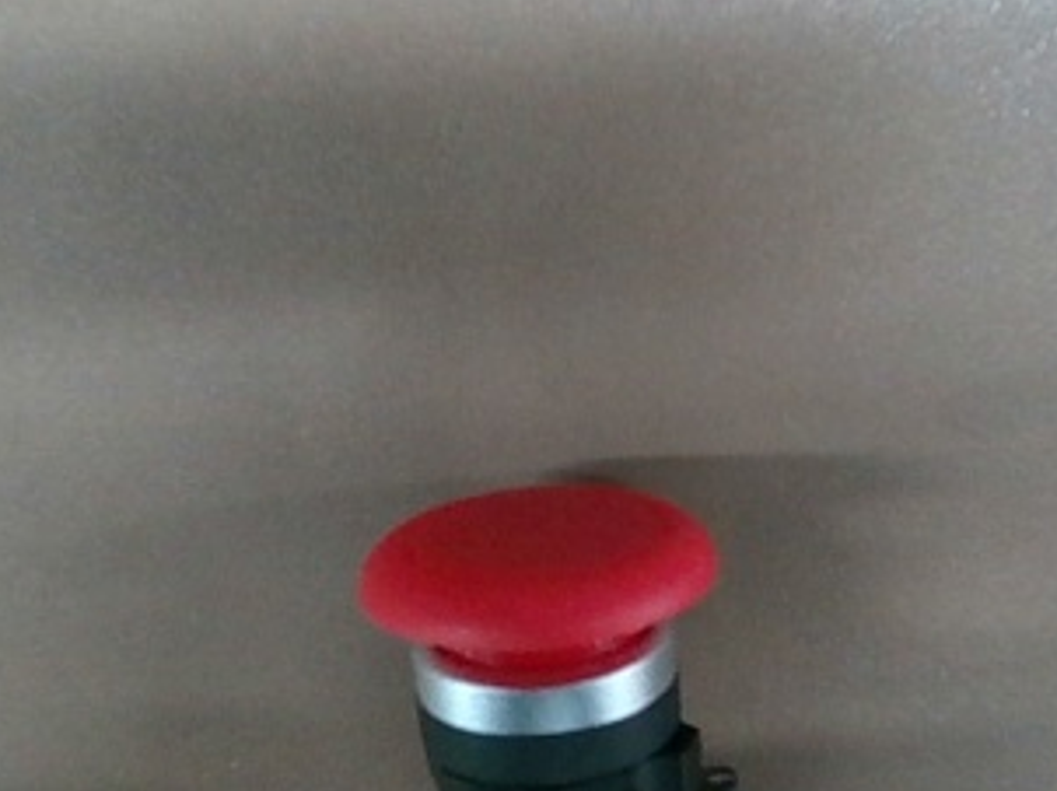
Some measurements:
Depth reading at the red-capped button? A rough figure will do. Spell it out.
Five inches
